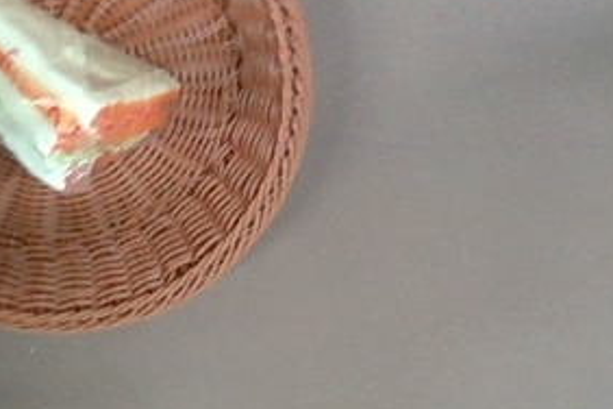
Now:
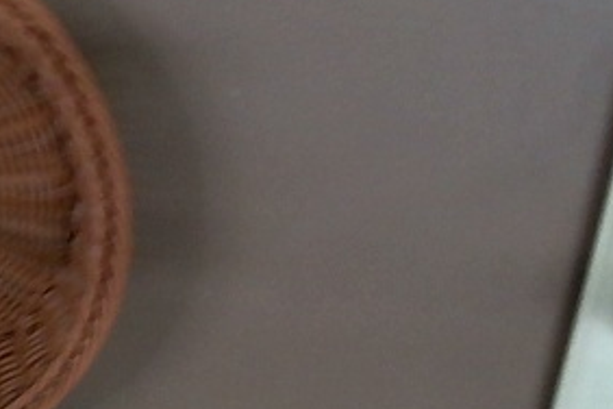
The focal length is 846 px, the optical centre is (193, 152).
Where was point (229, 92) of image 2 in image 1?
out of view
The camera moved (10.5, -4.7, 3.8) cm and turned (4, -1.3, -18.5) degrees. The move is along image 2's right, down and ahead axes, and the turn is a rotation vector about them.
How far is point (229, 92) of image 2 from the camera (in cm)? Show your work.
Same point in image 1: out of view, so can't triangulate
Depth by eye ≈ 40.9 cm
